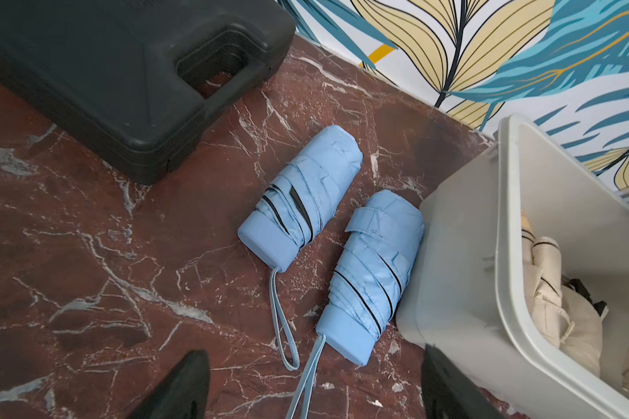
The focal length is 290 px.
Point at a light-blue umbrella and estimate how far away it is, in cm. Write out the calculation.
Position in the image: (372, 271)
Edges: (321, 314), (381, 333)
Apparent span = sqrt((381 - 321)^2 + (333 - 314)^2) = 63 px
Physical span ≈ 5.6 cm
Distance from the camera = focal length * physical span / apparent span = 290 * 5.6 / 63 = 25.8 cm
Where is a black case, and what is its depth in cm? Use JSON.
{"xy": [101, 25], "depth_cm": 22.0}
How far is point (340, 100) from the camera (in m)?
0.406
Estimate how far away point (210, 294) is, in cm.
23.9
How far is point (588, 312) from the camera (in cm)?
33.4
